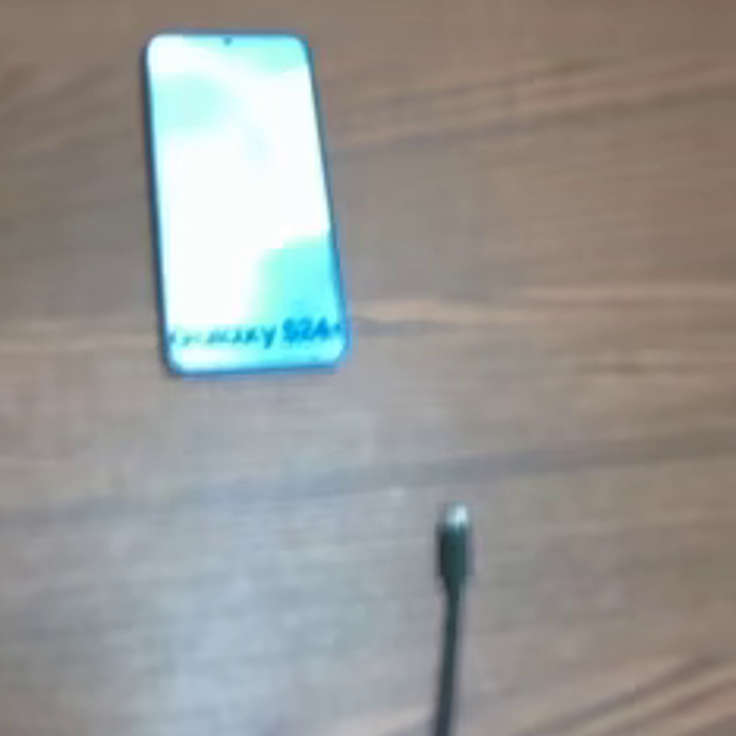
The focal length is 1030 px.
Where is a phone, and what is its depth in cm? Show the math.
Position in the image: (253, 300)
Endpoints: (156, 207), (329, 195)
Apparent size = √((329 - 156)² + (207 - 195)²) = 173 px
Real size ≈ 7.4 cm
Depth = focal length · real size / apparent size = 1030 · 7.4 / 173 = 44.1 cm
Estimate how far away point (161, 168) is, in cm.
43.2
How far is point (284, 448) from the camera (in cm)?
40.9
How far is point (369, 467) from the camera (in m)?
0.413
